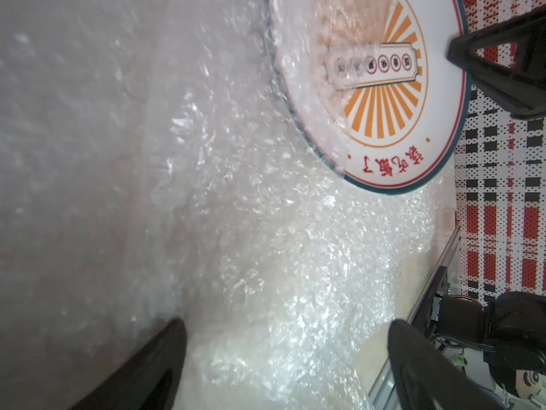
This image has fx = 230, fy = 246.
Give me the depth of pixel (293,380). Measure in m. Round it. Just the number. 0.14
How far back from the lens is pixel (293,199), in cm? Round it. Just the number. 13
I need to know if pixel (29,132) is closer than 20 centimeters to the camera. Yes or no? yes
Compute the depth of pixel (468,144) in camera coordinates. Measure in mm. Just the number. 523
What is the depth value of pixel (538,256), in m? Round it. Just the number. 0.48
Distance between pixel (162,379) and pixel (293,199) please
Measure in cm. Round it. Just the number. 9
